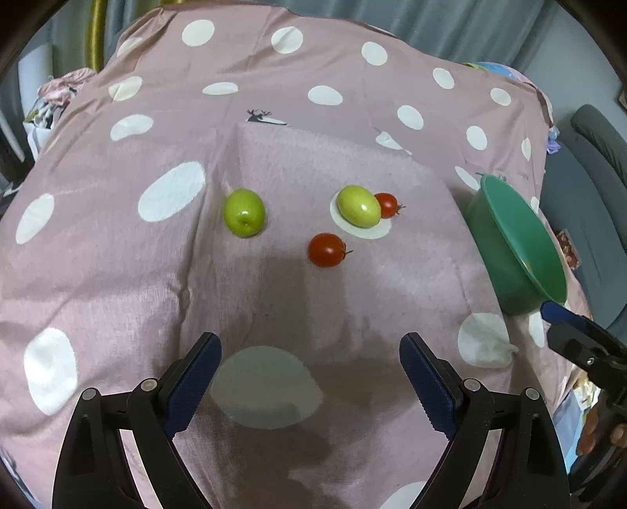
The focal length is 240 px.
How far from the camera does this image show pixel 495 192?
0.275m

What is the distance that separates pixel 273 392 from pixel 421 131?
1.801ft

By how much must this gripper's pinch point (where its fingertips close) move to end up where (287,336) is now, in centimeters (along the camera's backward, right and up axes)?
(-3.1, -1.6, -1.3)

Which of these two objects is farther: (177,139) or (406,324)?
(177,139)

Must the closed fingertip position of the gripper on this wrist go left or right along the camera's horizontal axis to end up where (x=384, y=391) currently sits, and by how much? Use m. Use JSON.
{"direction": "right", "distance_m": 0.047}

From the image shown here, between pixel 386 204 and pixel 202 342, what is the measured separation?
214mm

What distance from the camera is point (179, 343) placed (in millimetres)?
122

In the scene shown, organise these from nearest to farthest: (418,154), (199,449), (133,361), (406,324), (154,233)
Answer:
1. (199,449)
2. (133,361)
3. (154,233)
4. (406,324)
5. (418,154)

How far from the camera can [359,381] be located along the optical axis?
15.5cm

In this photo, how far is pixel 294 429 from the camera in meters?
0.105

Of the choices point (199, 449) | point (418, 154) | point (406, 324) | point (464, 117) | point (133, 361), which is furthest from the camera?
point (464, 117)

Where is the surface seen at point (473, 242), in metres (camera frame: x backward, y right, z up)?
(-0.226, 0.183, 0.028)

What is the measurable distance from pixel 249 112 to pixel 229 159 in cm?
16.6

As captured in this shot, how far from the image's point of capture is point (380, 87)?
0.407 metres

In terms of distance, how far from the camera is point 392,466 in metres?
0.115

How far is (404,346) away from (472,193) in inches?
15.83

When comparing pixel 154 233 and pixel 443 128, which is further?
pixel 443 128

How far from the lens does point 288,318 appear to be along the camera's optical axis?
6.66 inches

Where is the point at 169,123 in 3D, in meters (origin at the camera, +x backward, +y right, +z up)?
(-0.248, -0.195, 0.199)

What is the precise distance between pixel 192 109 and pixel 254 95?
0.124 meters

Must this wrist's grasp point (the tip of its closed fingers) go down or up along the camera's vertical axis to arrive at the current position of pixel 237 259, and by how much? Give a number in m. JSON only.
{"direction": "up", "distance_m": 0.041}

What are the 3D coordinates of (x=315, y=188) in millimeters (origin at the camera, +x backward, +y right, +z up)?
(-243, 5, 82)

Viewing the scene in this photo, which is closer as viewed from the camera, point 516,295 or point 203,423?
point 203,423

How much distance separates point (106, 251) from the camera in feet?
0.472

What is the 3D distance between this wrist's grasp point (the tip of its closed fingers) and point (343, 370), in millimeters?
52

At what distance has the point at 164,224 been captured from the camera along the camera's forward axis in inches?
6.10

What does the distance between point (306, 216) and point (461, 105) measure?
1.885 ft
